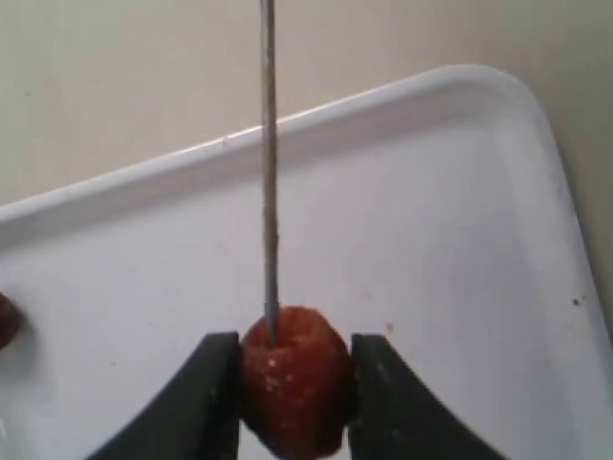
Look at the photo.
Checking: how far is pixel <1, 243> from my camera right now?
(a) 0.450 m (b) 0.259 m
(b)
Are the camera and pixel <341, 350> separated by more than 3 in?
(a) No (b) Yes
(b)
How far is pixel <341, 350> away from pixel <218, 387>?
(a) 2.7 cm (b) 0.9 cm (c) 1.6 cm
(a)
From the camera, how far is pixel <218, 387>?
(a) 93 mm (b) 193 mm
(a)
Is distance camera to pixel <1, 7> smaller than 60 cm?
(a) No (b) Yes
(b)
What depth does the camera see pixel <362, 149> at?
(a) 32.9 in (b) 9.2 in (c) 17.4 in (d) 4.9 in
(b)
